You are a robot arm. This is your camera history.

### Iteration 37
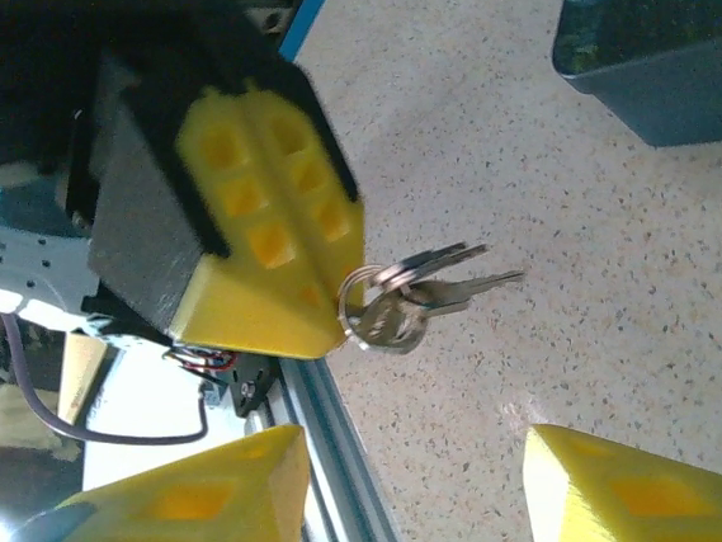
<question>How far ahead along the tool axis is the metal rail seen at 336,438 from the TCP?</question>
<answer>Close to 195 mm.</answer>
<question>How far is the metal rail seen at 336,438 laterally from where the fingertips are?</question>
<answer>That's 53 mm to the left.</answer>

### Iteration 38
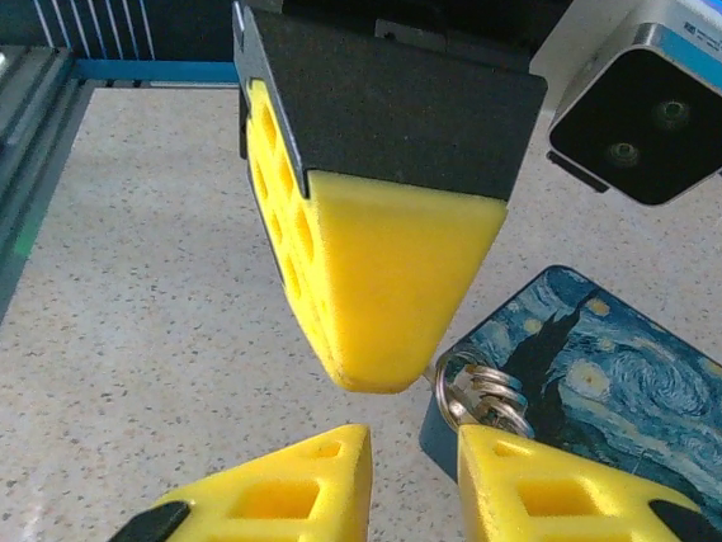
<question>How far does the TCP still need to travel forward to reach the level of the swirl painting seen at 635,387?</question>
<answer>About 133 mm along the axis.</answer>

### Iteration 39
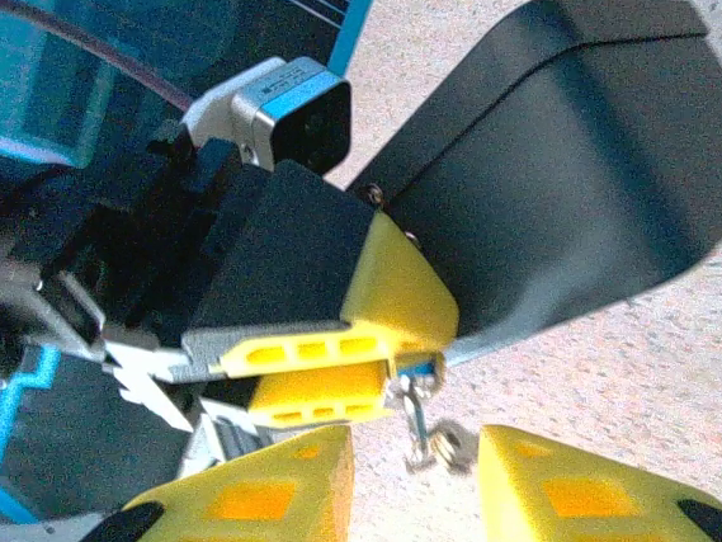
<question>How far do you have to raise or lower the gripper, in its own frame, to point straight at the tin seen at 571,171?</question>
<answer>Moving 41 mm up aligns it.</answer>

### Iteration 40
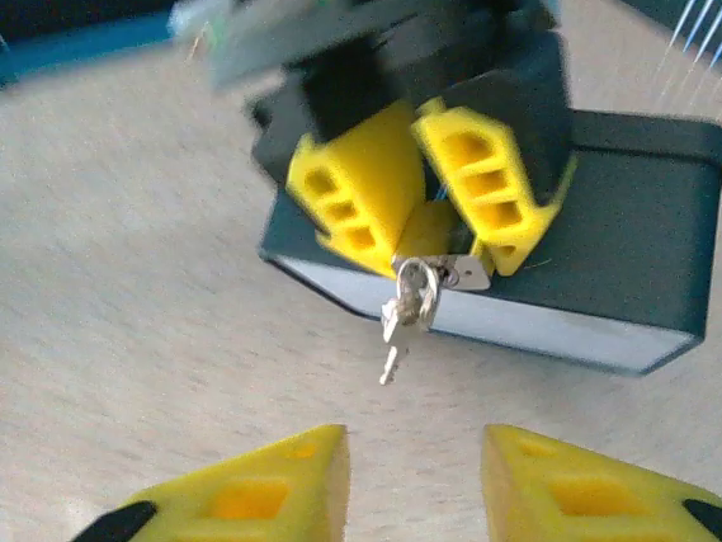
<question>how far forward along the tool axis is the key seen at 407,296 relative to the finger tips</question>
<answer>The key seen at 407,296 is 62 mm ahead.</answer>

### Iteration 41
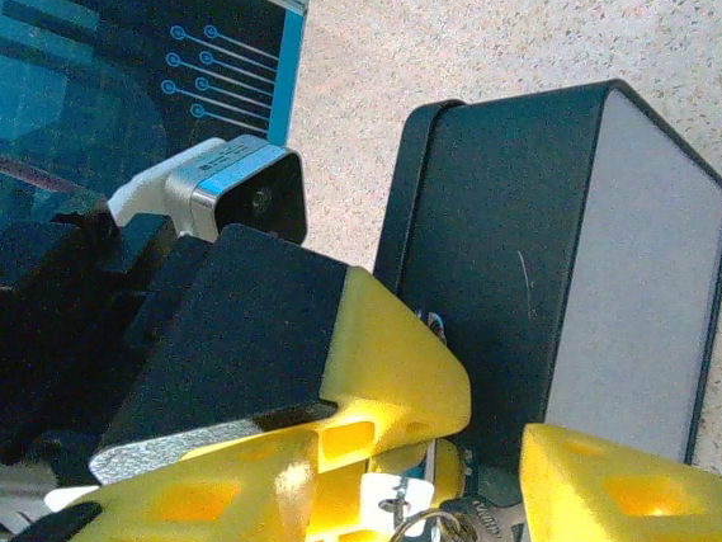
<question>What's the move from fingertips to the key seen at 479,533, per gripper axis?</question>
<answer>To get to the key seen at 479,533: 14 mm to the right, 27 mm down and 2 mm forward.</answer>
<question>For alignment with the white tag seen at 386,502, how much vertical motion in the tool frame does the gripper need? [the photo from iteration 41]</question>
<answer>The white tag seen at 386,502 is 24 mm down.</answer>

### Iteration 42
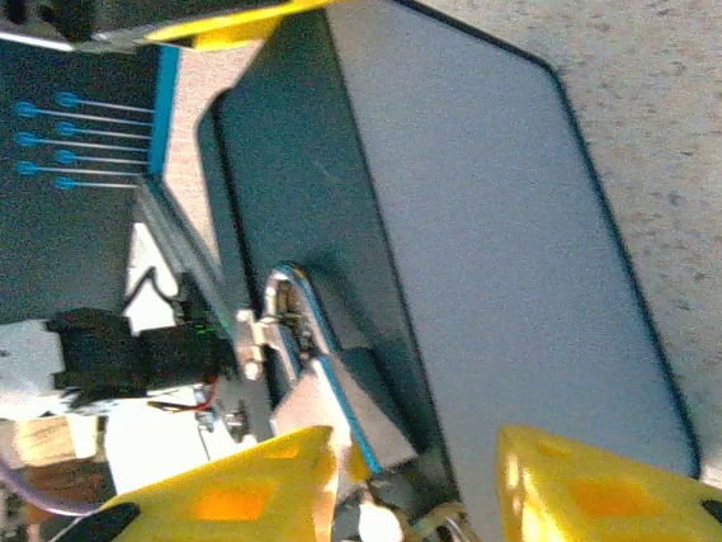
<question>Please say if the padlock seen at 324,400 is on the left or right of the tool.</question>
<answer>That's left.</answer>
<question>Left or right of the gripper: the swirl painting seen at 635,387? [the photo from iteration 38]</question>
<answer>Should be right.</answer>
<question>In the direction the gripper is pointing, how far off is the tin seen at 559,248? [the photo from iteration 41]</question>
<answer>Roughly 48 mm.</answer>
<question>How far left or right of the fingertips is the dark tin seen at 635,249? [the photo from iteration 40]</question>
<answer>71 mm to the right, approximately.</answer>
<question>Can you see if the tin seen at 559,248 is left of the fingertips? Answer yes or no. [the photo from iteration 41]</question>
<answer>no</answer>
